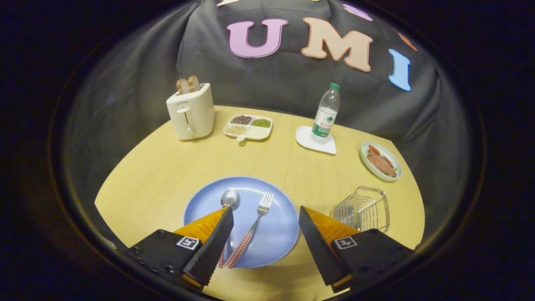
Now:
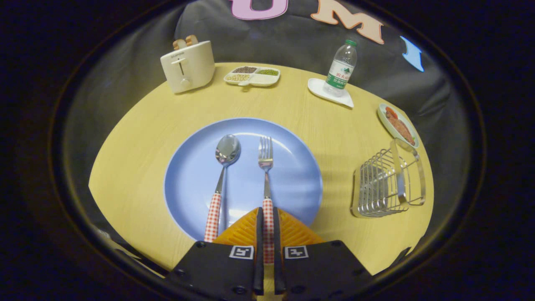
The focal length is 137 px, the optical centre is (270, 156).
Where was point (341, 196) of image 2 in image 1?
hidden
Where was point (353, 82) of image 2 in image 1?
[340, 121]
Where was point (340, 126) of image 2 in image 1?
[321, 174]
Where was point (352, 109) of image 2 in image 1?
[334, 155]
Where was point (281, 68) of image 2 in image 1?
[273, 116]
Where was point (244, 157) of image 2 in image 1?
[243, 207]
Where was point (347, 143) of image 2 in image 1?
[327, 189]
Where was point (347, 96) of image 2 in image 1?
[331, 142]
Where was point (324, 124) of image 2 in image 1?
[307, 175]
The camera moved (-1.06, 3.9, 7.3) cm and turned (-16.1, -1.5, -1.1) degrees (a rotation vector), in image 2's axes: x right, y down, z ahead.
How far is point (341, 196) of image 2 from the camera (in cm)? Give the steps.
In image 1: hidden, so can't triangulate
Depth ≈ 18.9 cm
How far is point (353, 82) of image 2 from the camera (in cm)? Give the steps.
In image 1: (340, 121)
Lens distortion: too large to triangulate
Depth ≈ 45.6 cm
